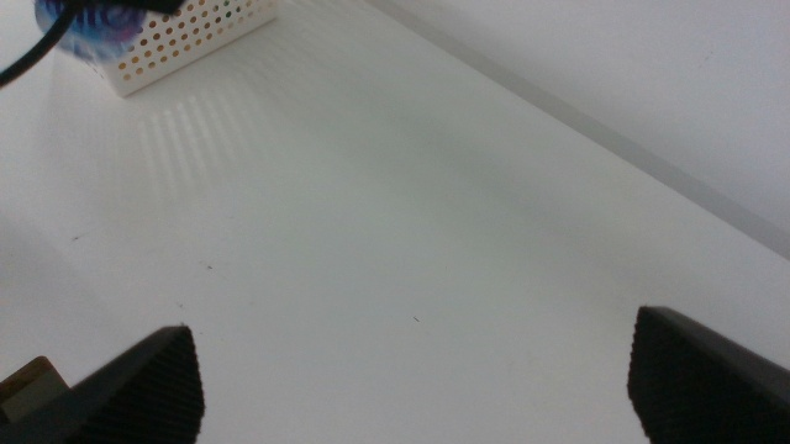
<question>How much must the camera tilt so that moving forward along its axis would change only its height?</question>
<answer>33°</answer>
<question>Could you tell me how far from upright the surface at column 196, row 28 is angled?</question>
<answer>2°</answer>
